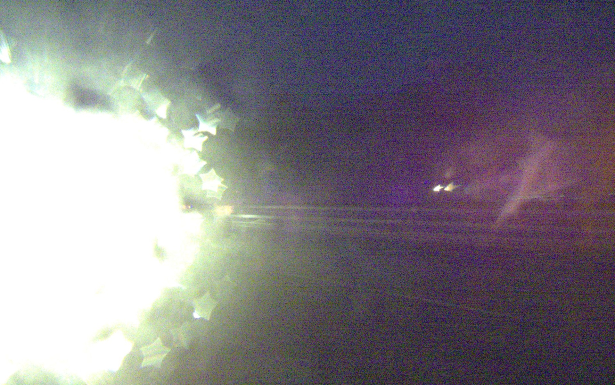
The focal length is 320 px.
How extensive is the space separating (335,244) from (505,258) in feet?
17.6

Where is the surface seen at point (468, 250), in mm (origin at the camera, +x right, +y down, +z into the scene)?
(4989, 1725, 9643)

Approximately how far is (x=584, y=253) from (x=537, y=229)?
105cm

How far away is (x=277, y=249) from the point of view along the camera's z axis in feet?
127

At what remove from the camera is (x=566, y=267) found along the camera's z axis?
7766 mm

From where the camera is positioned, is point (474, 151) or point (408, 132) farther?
point (408, 132)

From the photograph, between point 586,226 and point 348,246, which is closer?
point 586,226

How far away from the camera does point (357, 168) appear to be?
36.8 metres

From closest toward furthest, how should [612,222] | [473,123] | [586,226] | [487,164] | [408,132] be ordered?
[586,226], [612,222], [487,164], [473,123], [408,132]

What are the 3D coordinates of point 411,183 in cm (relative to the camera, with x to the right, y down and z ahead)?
(1501, -102, 4418)

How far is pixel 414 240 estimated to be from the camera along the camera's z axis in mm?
10148

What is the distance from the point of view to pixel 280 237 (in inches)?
560

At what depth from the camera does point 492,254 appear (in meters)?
9.11

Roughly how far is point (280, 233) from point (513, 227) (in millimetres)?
8898

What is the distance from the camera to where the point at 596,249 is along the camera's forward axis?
7427 millimetres

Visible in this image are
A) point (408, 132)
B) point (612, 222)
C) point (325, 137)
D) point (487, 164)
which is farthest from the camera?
point (325, 137)

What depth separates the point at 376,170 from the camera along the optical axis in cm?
3798

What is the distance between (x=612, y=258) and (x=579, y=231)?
800 millimetres

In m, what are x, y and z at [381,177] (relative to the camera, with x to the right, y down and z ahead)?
(8.87, -1.51, 35.89)

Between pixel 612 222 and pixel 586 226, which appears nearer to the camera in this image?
pixel 586 226

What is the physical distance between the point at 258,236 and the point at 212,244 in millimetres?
2999

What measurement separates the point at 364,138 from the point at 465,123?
21078 millimetres

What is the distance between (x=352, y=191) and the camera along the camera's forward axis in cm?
4337
